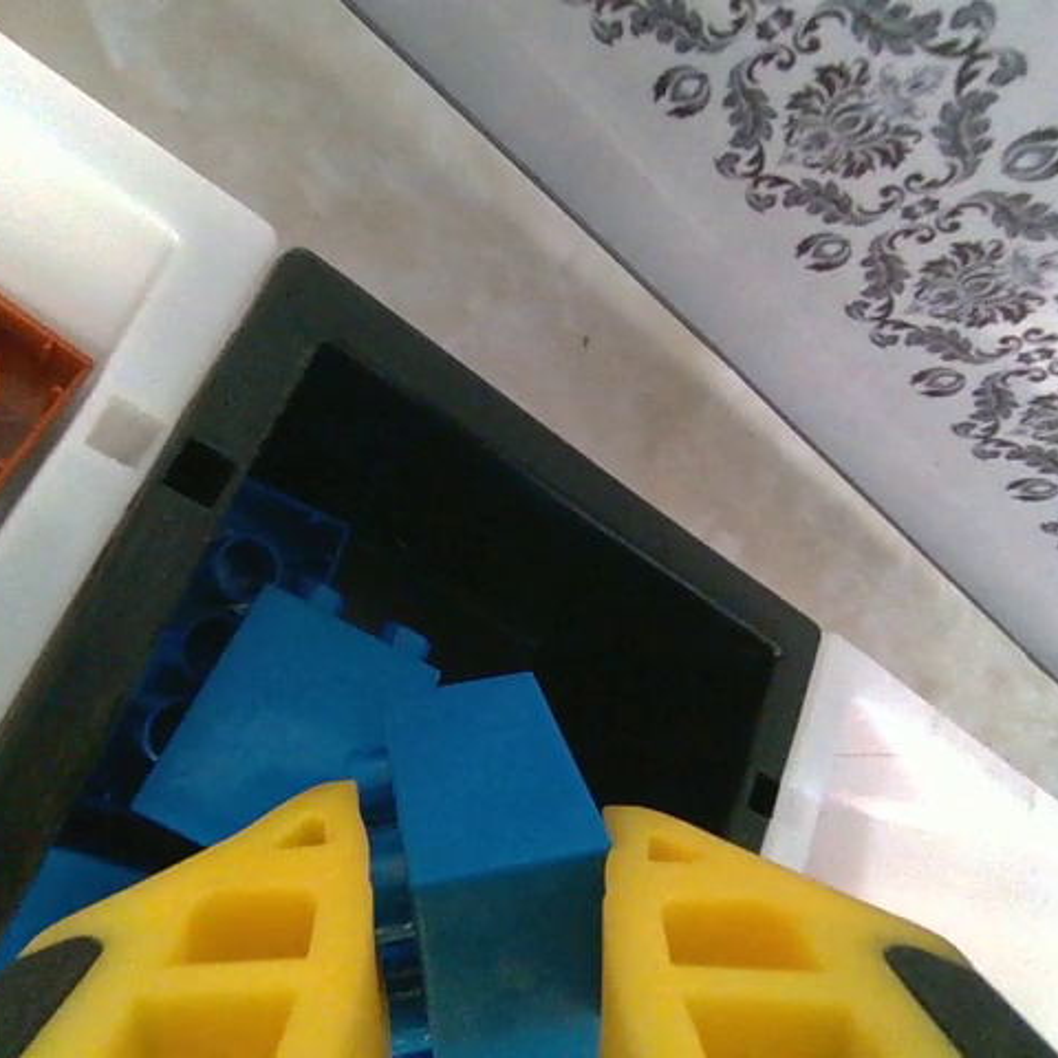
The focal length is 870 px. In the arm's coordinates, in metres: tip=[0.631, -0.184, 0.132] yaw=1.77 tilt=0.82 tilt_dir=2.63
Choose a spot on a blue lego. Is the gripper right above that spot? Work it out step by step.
Blue lego: at (494, 827)
Going straight down, the gripper lands at: (321, 795)
Gap right in the picture: about -0.009 m (measured parallel to the ground, though from here the point appears right of the landing spot)
Gap up in the picture: about 0.006 m (measured parallel to the ground, though from here the point appears below the landing spot)
Picture right, in the arm's axes = (cos(yaw), sin(yaw)) = (cos(1.77), sin(1.77)) = (-0.198, 0.980)
Picture up, in the arm's axes = (-sin(yaw), cos(yaw)) = (-0.980, -0.198)
Move = gap right * picture right + gap up * picture up = -0.009 * (-0.198, 0.980) + 0.006 * (-0.980, -0.198) = (-0.004, -0.010) m
Goal = tip + move = (0.631, -0.184) + (-0.004, -0.010) = (0.627, -0.194) m
Distance to move = sqrt((-0.004)^2 + (-0.010)^2) = 0.011 m
Lined up (within 0.02 m)? 0.011 < 0.02, so yes
